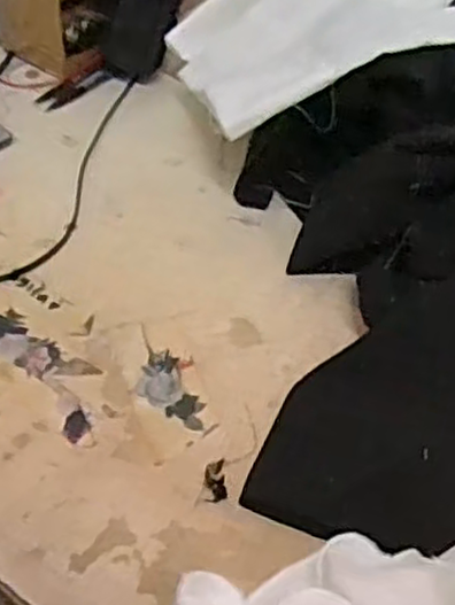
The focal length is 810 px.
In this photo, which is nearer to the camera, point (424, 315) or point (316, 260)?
point (424, 315)

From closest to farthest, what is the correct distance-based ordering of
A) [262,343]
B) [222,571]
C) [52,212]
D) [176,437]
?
[222,571] < [176,437] < [262,343] < [52,212]

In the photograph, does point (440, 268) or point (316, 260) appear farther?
point (316, 260)

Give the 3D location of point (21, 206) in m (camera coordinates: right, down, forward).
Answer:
(-0.143, -0.066, 0.590)

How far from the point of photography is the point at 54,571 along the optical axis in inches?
16.15

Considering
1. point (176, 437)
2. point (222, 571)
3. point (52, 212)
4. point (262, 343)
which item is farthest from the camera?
point (52, 212)

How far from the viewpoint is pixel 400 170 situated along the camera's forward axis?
0.51 meters

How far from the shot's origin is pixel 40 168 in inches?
24.26

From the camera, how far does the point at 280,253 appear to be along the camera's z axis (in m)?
0.57

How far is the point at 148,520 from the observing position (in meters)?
0.43

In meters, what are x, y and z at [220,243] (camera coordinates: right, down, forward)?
(-0.005, -0.040, 0.574)

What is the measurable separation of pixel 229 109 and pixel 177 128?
0.397ft

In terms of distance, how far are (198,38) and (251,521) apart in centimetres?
39.4

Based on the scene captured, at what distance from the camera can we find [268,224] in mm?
589

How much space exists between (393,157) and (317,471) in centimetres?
20.2

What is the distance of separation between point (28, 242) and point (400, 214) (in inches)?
9.81

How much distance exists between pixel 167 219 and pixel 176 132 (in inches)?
3.84

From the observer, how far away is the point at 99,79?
69.1cm

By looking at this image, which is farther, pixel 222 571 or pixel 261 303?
pixel 261 303

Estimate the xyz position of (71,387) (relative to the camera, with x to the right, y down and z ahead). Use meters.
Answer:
(-0.092, 0.051, 0.488)

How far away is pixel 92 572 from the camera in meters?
0.41

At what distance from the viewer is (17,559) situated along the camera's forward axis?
1.366 ft

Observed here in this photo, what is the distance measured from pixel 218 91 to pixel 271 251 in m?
0.11
